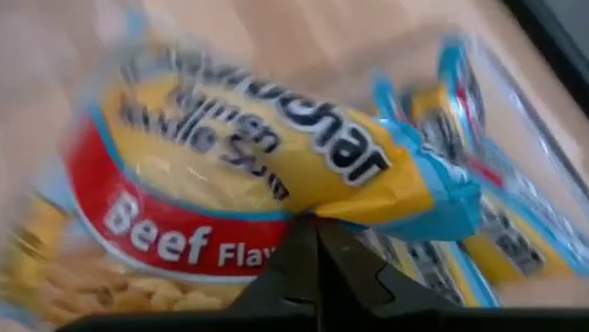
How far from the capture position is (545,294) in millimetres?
269

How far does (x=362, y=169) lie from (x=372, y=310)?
0.057 meters

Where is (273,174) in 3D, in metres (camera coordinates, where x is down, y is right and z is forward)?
(0.003, -0.007, 0.112)

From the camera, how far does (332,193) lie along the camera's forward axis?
0.111 metres

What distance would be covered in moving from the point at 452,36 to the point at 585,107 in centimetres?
13.4

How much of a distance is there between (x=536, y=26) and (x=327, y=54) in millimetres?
204

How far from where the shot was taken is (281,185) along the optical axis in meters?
0.111

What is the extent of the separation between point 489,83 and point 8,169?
372 mm

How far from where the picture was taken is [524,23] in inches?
13.64

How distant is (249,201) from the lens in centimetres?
11.0

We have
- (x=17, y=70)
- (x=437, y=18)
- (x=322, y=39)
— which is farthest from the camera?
(x=437, y=18)

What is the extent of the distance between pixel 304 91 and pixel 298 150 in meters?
0.179

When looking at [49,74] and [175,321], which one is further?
[49,74]

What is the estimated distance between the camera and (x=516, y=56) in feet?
1.107

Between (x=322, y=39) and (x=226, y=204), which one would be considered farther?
(x=322, y=39)

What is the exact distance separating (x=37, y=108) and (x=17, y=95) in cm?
1.7

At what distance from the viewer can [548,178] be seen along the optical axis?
0.303 metres

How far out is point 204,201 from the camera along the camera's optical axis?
0.109 meters

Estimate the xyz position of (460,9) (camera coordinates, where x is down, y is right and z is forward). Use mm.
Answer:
(-144, 153, 341)

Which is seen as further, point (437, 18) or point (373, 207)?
point (437, 18)

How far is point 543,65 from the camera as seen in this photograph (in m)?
0.341

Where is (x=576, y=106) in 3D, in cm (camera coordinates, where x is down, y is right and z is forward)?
(-5.4, 25.4, 33.3)

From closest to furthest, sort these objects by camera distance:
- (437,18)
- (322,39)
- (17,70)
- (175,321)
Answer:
(175,321), (17,70), (322,39), (437,18)
